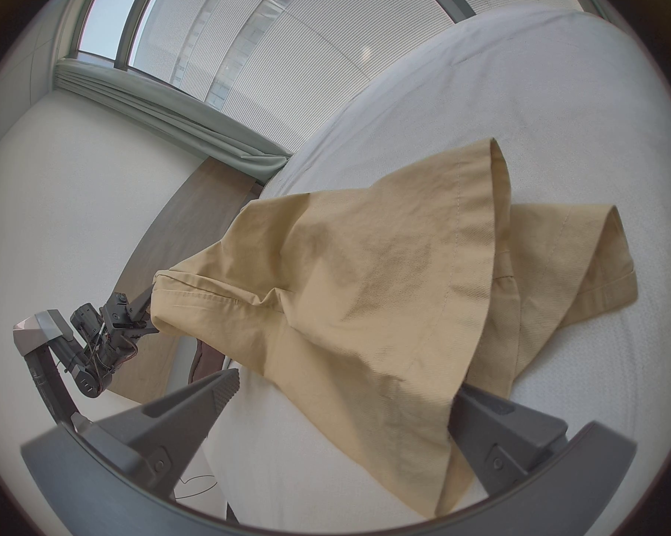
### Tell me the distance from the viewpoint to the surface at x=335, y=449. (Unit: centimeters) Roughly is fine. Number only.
11

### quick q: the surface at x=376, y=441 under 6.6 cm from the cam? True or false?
False

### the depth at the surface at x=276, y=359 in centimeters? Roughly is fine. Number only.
21

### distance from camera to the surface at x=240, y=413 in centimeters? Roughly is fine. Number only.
23

